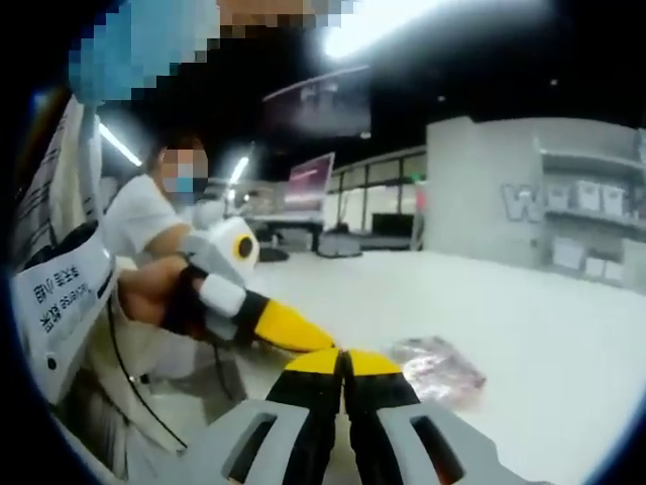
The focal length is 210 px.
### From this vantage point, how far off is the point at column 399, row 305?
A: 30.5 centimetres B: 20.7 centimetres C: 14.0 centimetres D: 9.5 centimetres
A

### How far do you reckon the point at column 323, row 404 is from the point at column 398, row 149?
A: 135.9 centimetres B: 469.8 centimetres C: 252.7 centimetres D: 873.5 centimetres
B

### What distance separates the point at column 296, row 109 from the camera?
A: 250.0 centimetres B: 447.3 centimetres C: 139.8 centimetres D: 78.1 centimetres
D

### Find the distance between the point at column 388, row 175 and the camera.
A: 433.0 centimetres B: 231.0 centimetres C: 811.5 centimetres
A

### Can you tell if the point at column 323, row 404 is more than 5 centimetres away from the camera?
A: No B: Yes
B

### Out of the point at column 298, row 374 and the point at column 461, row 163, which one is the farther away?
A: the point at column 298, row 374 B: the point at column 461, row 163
B

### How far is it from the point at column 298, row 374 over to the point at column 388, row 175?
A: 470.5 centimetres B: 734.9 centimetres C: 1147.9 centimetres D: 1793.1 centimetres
A

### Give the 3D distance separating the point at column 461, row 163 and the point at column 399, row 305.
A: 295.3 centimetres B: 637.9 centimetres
A

